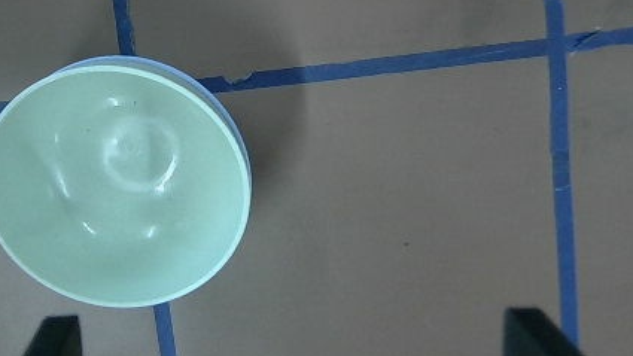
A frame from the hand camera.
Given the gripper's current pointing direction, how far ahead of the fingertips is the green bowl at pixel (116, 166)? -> 244 mm
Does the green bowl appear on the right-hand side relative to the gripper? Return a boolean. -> false
